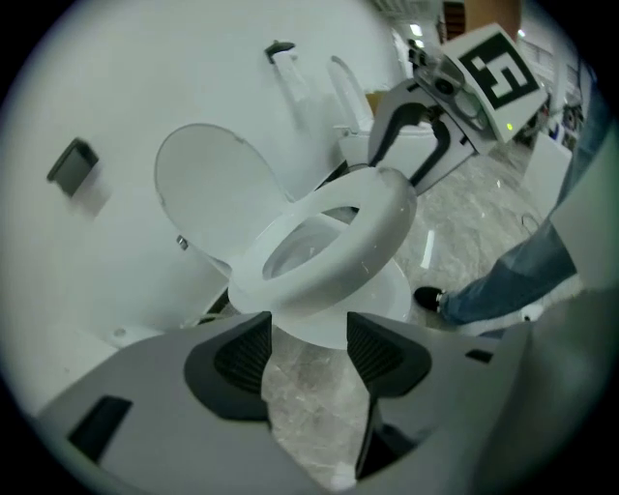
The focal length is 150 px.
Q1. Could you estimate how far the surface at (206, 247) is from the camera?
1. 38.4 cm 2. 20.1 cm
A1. 1. 38.4 cm

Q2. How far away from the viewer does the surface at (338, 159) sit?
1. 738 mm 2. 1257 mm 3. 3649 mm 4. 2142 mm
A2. 2. 1257 mm

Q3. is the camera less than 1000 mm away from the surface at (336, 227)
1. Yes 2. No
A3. 1. Yes

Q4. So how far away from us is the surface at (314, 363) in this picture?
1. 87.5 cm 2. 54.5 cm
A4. 2. 54.5 cm

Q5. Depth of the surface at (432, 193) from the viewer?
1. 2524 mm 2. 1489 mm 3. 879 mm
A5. 3. 879 mm

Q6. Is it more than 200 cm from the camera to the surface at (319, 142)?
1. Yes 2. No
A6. 2. No

